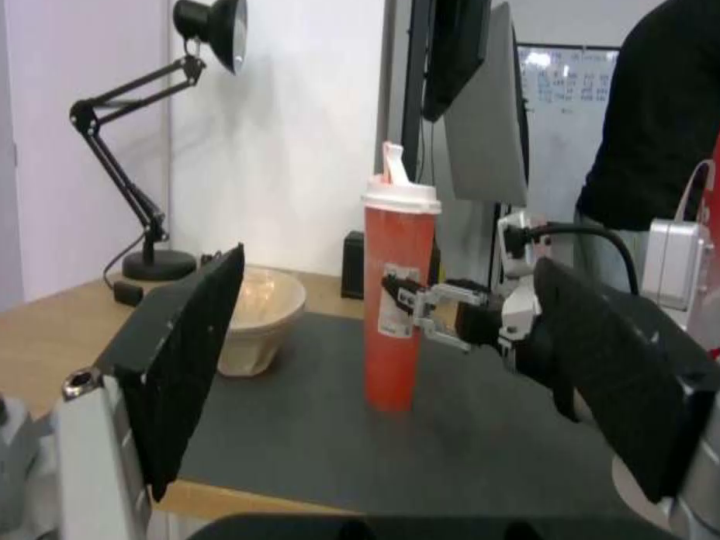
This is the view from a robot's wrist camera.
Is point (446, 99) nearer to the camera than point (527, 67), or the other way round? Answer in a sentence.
Point (446, 99) is nearer the lens.

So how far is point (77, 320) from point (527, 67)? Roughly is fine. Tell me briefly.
Looks like 287 cm.

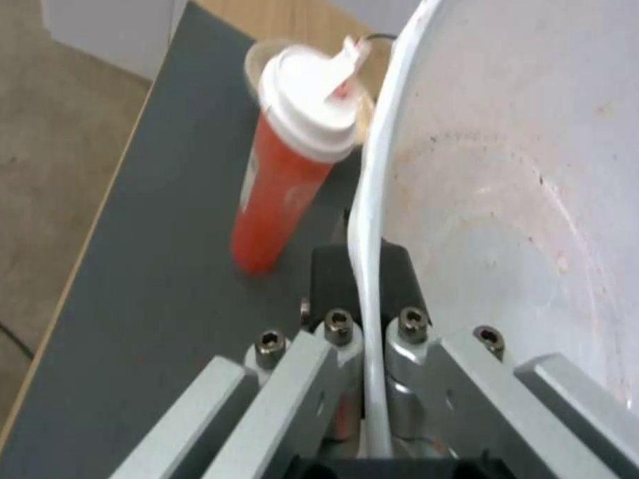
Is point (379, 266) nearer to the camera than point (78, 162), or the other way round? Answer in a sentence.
Point (379, 266) is nearer the lens.

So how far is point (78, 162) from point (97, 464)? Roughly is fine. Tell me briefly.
Looks like 113 cm.

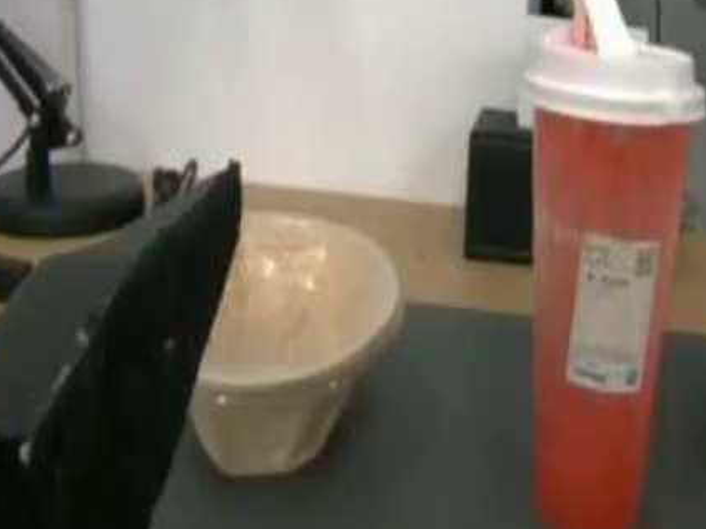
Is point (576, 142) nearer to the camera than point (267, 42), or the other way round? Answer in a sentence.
Point (576, 142) is nearer the lens.

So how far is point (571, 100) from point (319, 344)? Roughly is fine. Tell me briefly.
Looks like 24 cm.

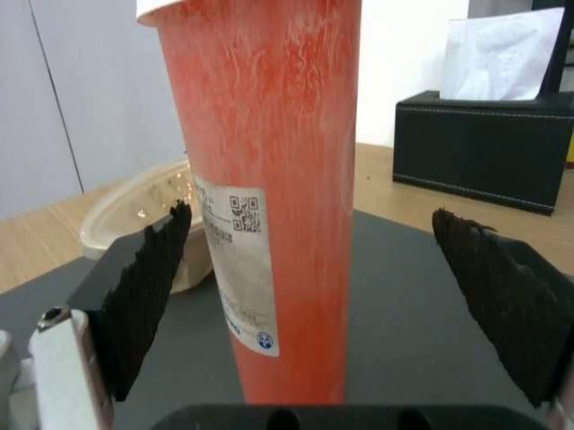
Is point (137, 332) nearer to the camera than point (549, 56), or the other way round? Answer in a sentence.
Point (137, 332) is nearer the lens.

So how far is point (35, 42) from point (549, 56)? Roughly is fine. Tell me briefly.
Looks like 111 cm.

